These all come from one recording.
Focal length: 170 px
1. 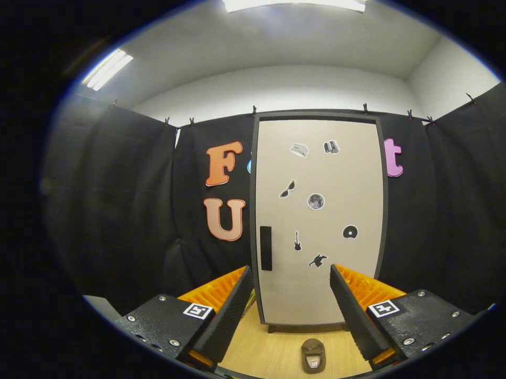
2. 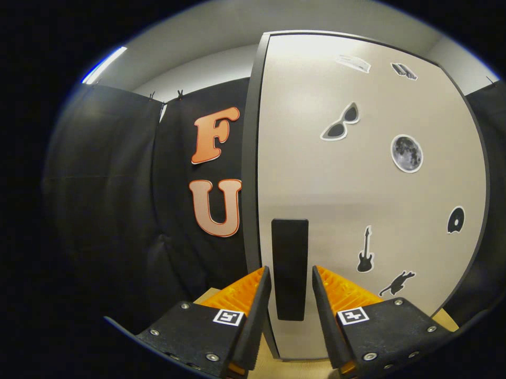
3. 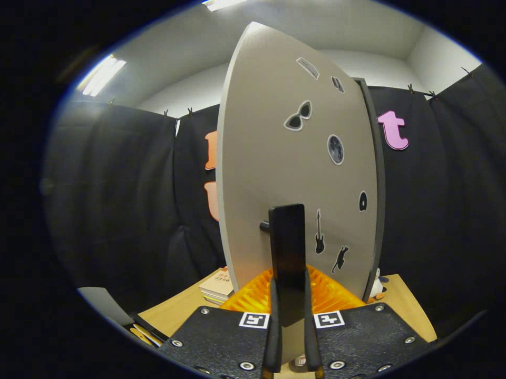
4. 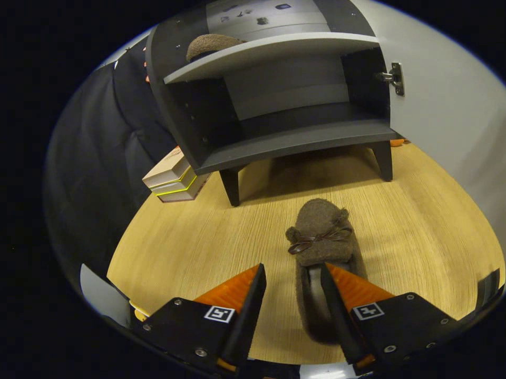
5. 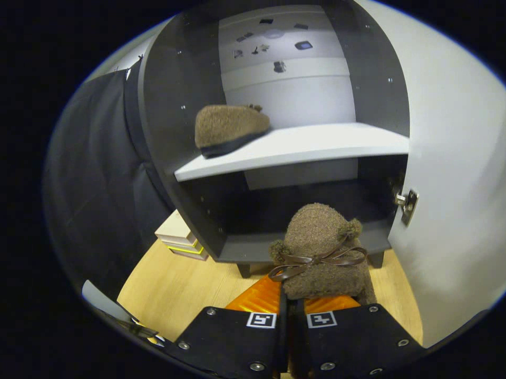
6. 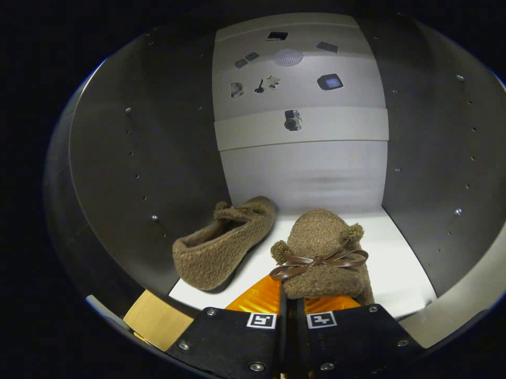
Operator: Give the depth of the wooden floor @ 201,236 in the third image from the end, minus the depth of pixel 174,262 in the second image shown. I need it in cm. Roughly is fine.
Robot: -52 centimetres.
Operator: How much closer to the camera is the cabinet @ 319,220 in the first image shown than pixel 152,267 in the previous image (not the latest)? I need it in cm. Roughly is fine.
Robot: 9 centimetres.
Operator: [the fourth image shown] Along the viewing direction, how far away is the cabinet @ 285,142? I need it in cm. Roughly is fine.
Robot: About 25 centimetres.
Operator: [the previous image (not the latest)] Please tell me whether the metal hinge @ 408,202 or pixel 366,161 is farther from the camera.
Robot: Pixel 366,161.
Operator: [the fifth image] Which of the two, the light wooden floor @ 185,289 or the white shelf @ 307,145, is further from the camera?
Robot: The light wooden floor.
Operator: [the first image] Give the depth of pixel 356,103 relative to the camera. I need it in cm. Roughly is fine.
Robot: About 103 centimetres.
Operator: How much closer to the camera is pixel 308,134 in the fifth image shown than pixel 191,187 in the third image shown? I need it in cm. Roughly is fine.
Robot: 66 centimetres.
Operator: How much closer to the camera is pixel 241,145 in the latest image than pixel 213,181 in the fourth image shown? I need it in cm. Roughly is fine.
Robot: 14 centimetres.
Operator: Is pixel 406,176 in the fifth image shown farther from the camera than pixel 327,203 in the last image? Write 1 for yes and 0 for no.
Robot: 0
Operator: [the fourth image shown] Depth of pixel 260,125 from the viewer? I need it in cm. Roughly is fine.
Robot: About 37 centimetres.
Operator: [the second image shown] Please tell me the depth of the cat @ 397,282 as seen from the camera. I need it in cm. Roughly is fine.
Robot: About 13 centimetres.
